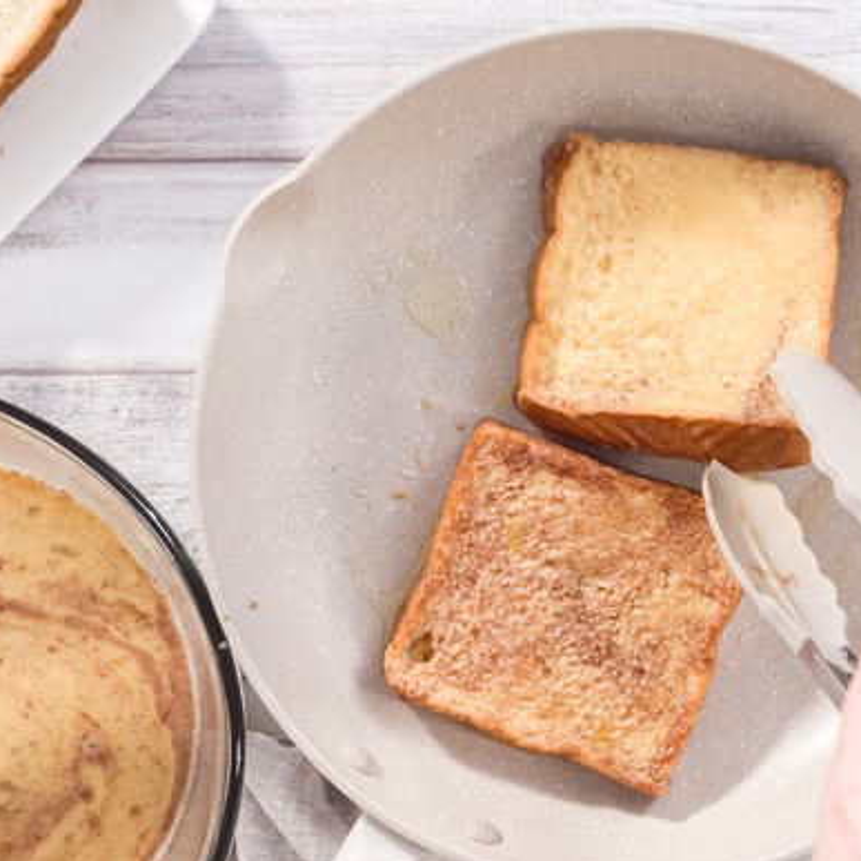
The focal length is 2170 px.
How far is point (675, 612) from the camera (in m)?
0.736
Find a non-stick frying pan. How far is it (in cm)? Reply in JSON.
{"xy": [441, 354], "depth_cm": 74.5}
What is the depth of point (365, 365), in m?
0.742
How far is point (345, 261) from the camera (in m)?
0.733
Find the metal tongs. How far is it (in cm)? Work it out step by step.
Position in the image: (855, 490)
Endpoints: (810, 357), (837, 704)
Apparent span = √((837 − 810)² + (704 − 357)²) = 348 px
Physical span ≈ 11.1 cm
Depth = focal length × physical span ÷ apparent span = 2170 × 11.1 ÷ 348 = 69.2 cm
